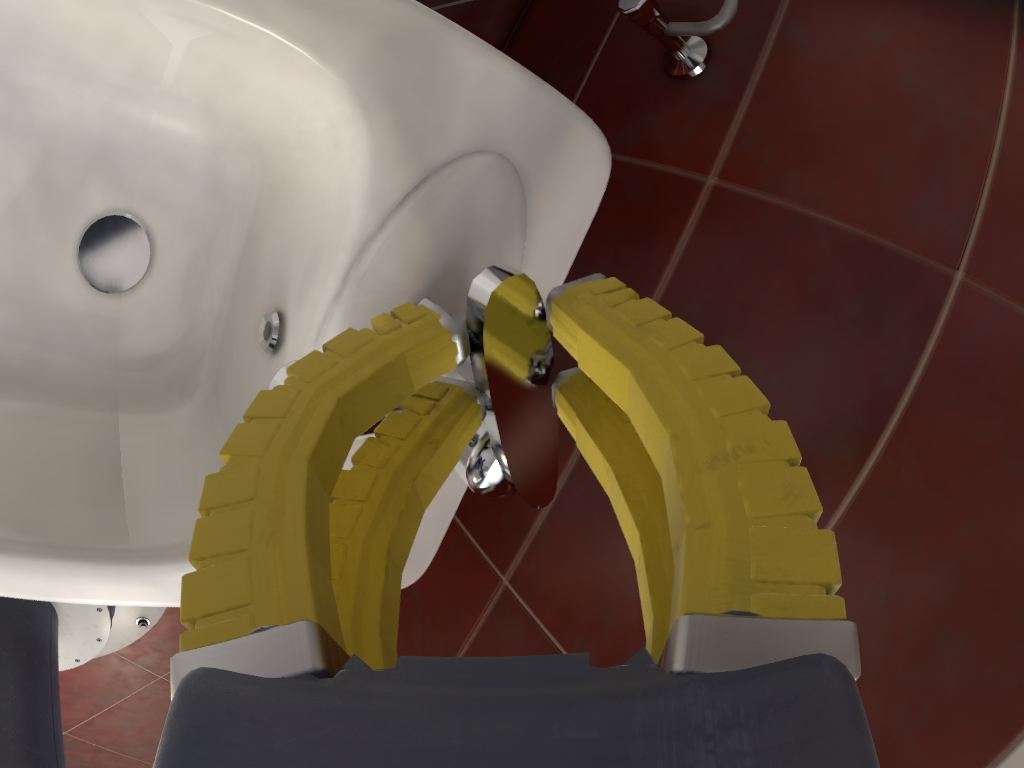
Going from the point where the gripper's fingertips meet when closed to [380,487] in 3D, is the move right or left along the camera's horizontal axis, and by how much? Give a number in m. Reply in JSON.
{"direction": "left", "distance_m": 0.033}

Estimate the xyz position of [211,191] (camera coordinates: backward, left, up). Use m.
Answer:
(-0.284, 0.206, 0.132)

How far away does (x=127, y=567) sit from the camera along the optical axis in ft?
0.759

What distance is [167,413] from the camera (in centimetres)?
31.4

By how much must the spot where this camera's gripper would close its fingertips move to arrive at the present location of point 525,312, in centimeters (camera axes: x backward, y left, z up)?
(1.6, -0.3, 1.0)

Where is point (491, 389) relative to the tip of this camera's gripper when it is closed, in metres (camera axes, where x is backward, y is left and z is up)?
(0.004, 0.006, -0.010)

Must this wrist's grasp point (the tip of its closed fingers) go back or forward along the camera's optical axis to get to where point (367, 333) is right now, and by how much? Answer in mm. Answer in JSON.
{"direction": "back", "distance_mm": 25}

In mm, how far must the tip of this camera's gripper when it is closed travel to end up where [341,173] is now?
154

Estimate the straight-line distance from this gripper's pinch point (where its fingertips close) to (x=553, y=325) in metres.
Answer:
0.020

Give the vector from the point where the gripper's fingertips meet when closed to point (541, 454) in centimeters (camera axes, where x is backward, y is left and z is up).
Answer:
(-3.7, -1.0, -3.4)

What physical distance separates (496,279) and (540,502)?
0.395ft

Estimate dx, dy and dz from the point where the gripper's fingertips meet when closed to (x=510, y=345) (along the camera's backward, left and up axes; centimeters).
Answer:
(1.1, 0.1, 0.2)

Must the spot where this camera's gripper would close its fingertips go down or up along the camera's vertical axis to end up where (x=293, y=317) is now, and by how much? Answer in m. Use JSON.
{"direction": "up", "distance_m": 0.029}

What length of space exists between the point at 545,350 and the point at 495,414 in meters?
0.025

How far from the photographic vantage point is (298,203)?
0.264 meters

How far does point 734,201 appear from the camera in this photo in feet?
1.084

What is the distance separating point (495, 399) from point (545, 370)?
1.8 centimetres

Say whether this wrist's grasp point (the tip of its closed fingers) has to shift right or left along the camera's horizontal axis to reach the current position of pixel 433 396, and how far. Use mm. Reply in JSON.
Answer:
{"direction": "left", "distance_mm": 24}

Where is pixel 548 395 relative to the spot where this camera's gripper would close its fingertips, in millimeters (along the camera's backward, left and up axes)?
(-15, -11, -12)

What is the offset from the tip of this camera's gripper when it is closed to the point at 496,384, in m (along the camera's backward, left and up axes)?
(0.004, 0.005, -0.008)
